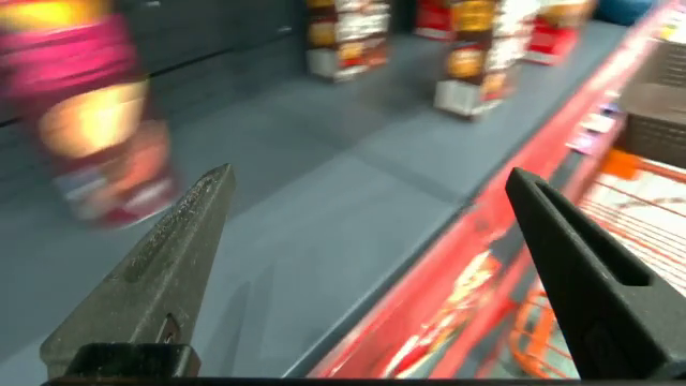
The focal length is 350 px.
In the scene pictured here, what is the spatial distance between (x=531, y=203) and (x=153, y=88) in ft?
1.15

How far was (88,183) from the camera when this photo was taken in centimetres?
24.0

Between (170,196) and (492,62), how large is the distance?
0.31m

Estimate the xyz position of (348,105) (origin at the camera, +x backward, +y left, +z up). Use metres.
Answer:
(-0.402, -0.004, 0.106)

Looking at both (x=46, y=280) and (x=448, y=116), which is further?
(x=448, y=116)

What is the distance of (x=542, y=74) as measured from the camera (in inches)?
17.89

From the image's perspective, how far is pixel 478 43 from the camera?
0.32 meters

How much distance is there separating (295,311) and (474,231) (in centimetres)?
15.6

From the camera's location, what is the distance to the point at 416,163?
1.051 feet

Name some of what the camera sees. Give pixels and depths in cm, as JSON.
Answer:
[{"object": "grey shelf", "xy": [321, 214], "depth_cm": 27.4}]

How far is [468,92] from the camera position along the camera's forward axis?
35.1 cm

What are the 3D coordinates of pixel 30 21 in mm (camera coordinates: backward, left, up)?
(-176, 159, 89)

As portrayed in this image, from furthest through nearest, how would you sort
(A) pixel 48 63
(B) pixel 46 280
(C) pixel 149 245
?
(B) pixel 46 280 → (A) pixel 48 63 → (C) pixel 149 245

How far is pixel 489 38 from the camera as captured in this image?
0.31 m

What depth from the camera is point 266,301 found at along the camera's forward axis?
21.9 cm

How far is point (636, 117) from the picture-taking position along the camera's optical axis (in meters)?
0.49

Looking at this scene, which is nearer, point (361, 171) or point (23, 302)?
point (23, 302)

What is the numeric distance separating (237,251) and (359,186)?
112 mm
